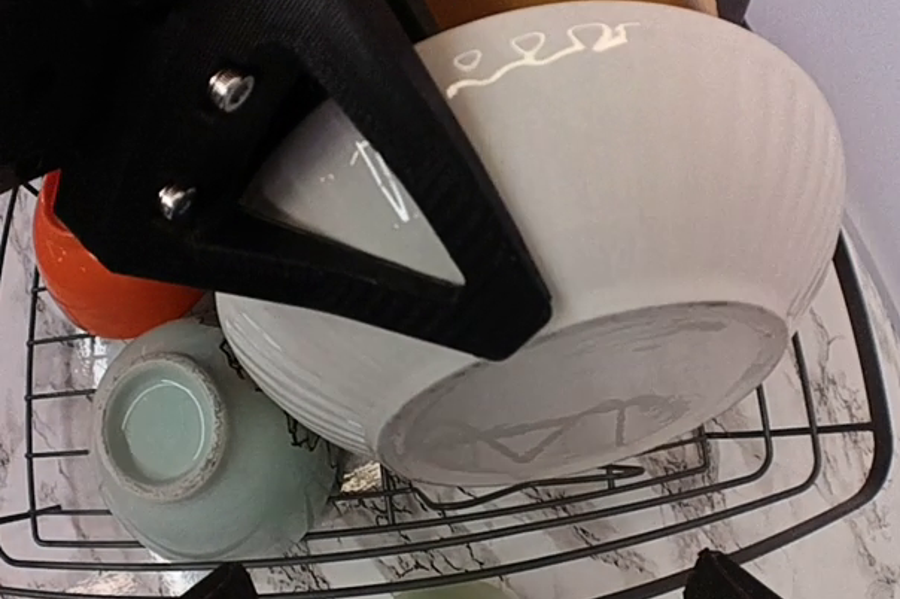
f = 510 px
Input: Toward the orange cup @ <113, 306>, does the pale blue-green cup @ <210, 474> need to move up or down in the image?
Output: up
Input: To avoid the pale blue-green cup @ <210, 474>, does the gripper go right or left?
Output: right
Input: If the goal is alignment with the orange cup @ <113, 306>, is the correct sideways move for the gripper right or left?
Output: left
